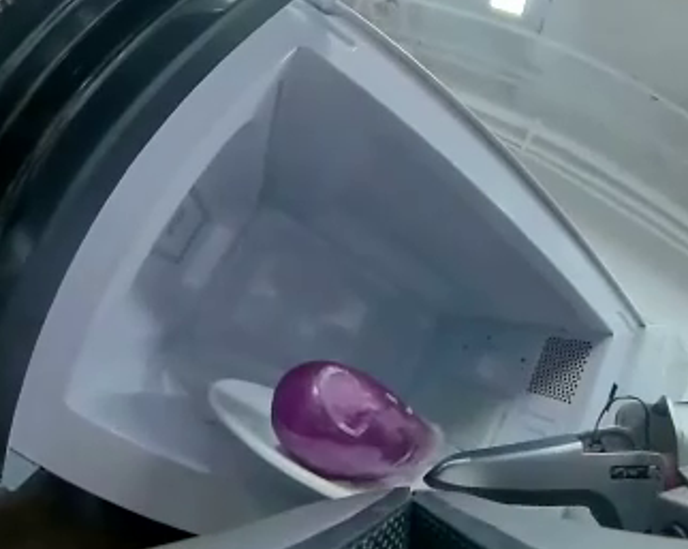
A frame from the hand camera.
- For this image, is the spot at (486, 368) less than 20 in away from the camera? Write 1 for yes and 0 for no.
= 1
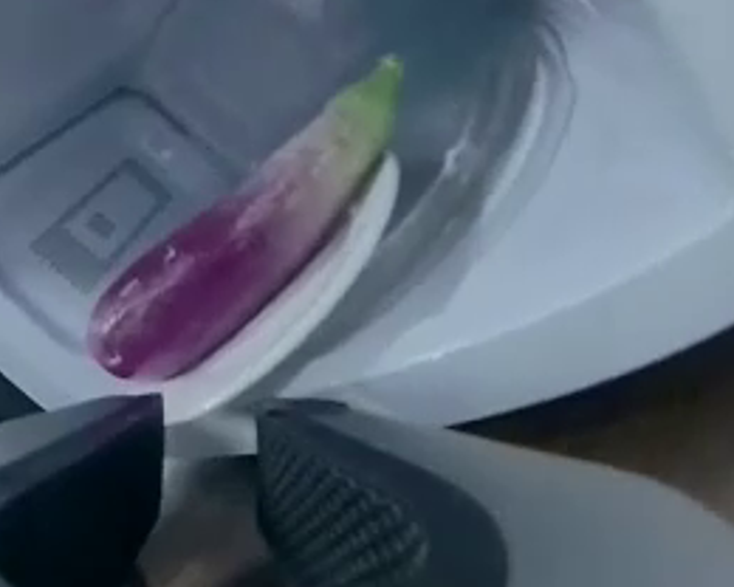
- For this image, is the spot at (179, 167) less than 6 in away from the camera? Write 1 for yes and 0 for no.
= 0
